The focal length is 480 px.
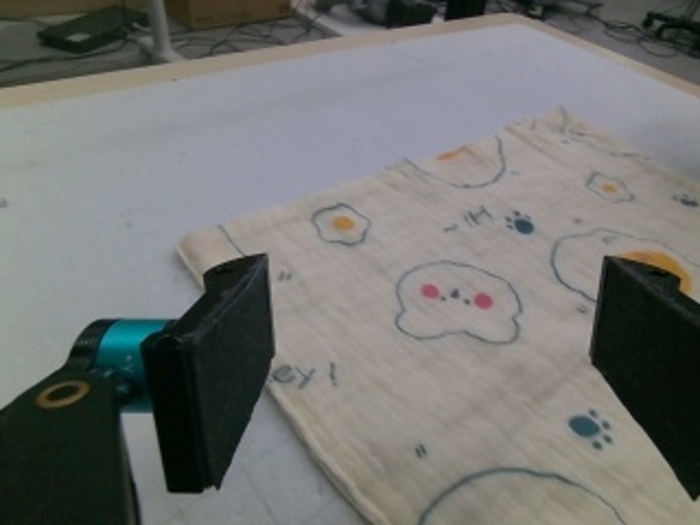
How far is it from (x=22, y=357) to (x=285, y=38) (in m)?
2.224

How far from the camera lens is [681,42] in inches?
108.56

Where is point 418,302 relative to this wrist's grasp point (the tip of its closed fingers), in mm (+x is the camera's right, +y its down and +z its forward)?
(10, 11, 87)

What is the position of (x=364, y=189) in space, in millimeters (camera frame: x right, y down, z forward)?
(8, -39, 255)

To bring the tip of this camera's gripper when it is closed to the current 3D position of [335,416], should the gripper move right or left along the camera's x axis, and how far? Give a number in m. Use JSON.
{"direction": "left", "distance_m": 0.024}

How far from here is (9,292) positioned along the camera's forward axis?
0.188m

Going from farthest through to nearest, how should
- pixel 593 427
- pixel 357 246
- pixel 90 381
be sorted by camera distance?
pixel 357 246 > pixel 593 427 > pixel 90 381

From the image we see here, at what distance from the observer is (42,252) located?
8.03 inches

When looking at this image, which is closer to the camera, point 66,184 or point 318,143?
point 66,184

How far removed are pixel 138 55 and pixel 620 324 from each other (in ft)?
6.902

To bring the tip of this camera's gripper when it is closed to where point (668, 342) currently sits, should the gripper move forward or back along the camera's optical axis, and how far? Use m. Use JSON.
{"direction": "back", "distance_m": 0.037}

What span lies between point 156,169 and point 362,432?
0.579 feet

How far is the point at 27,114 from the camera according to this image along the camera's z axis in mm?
283

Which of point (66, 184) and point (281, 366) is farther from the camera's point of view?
point (66, 184)

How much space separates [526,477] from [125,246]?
18.1 centimetres

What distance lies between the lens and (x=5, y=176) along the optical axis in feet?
0.785

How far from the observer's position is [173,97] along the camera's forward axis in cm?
31.3

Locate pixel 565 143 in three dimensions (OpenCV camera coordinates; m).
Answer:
(0.150, -0.083, 0.317)

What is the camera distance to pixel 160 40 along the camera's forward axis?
1.716 meters

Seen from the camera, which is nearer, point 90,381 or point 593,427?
point 90,381

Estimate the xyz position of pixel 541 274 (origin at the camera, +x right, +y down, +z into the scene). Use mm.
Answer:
(90, 6, 217)

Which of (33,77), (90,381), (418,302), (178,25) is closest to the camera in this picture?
(90,381)

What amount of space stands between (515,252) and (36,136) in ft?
0.855

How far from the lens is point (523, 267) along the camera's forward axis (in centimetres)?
21.9

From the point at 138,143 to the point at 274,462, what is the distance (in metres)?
0.200

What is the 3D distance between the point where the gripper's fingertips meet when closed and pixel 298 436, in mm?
74

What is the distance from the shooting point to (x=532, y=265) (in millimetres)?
221
